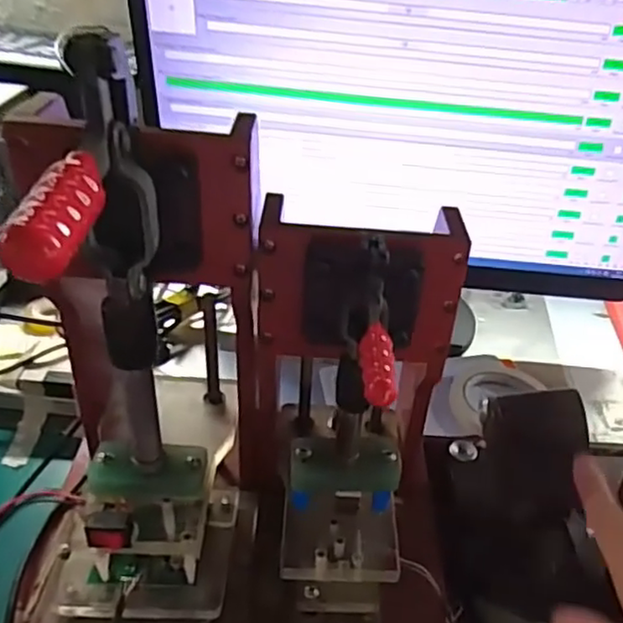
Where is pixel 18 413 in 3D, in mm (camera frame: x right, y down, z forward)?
(-256, 92, 583)

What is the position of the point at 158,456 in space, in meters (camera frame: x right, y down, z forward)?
(-0.082, 0.079, 0.349)

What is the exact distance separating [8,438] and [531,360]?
510 millimetres

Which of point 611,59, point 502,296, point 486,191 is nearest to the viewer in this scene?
point 611,59

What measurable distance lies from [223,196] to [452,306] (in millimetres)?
131

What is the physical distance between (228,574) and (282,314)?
0.161 meters

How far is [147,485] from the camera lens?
35.8 cm

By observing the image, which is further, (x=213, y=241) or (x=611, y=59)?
(x=611, y=59)

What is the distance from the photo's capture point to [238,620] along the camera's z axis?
35.8 cm

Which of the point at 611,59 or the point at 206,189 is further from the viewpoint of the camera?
the point at 611,59

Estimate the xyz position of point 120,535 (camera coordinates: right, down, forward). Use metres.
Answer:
(-0.096, 0.114, 0.325)

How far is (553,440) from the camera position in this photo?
1.364ft

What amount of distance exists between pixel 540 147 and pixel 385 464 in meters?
0.364

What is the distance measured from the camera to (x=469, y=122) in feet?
1.927

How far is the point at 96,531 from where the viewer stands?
322mm

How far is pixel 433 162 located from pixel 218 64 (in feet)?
0.692

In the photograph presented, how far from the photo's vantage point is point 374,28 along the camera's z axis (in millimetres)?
542

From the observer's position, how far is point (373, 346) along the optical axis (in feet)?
0.859

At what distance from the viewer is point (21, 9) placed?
0.847 meters

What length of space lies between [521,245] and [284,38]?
0.947 feet

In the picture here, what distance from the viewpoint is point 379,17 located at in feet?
1.758

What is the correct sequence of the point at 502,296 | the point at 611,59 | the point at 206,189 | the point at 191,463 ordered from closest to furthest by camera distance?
the point at 206,189
the point at 191,463
the point at 611,59
the point at 502,296

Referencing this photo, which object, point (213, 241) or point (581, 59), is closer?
point (213, 241)
